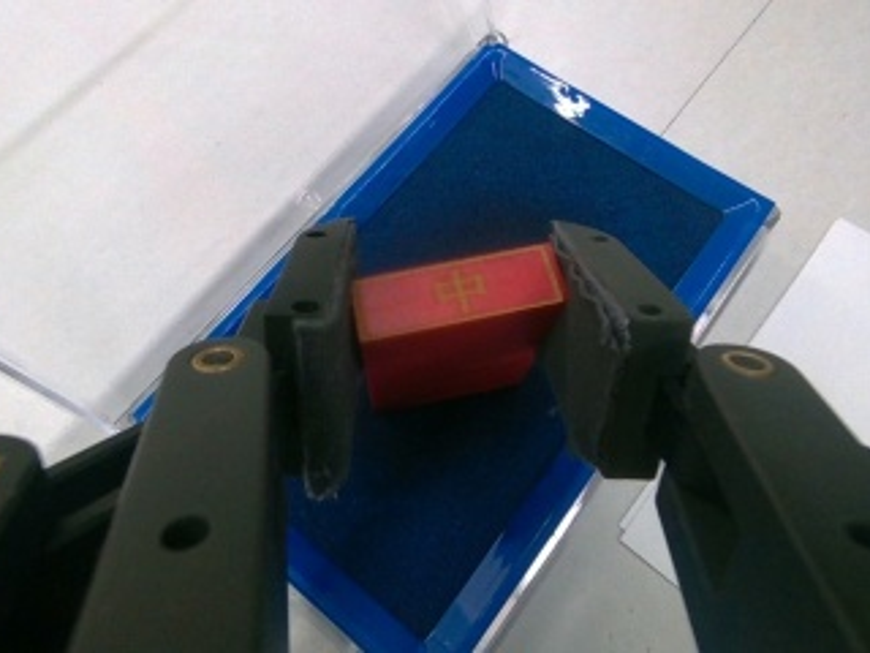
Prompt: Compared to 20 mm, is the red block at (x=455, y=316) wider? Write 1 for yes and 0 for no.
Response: 1

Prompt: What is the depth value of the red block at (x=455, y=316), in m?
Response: About 0.098 m.

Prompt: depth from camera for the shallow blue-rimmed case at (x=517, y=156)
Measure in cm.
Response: About 14.6 cm.

